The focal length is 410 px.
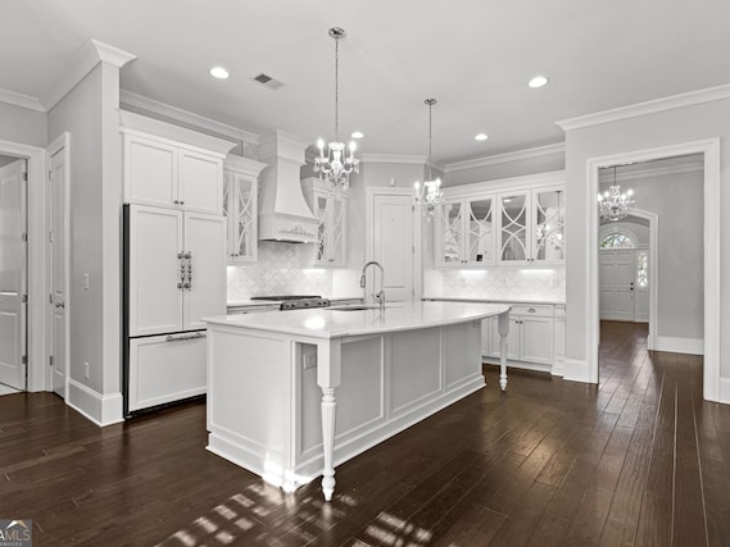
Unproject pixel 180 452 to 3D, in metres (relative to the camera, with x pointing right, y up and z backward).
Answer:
(-1.24, -1.21, -2.73)

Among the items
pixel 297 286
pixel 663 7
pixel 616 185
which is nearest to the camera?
pixel 663 7

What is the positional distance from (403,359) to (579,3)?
2714 mm

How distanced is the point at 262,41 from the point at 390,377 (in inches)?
107

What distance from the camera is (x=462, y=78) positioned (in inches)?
147

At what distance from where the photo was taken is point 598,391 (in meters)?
4.27

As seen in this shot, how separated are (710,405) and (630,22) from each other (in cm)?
339

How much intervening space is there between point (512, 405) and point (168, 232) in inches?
138

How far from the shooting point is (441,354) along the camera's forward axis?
367 centimetres

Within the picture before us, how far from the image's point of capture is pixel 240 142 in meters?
5.07

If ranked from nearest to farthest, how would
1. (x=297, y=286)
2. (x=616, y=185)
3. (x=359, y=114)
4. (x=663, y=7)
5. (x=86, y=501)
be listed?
(x=86, y=501), (x=663, y=7), (x=359, y=114), (x=297, y=286), (x=616, y=185)

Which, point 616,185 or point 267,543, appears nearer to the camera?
point 267,543

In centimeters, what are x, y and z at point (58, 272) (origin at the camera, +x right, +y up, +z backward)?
(-296, 1, -391)

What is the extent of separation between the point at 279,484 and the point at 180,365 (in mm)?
1846

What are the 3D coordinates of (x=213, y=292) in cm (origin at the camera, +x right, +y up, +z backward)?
(-148, -19, -396)

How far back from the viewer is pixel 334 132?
5023 mm

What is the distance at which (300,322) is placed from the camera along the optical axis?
2525 mm

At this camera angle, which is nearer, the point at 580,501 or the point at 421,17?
the point at 580,501

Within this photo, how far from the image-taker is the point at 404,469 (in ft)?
8.28

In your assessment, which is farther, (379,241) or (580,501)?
(379,241)

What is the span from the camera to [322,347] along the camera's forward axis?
2134 millimetres

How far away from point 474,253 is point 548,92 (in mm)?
2455

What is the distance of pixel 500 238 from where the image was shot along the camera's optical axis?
5.71 metres
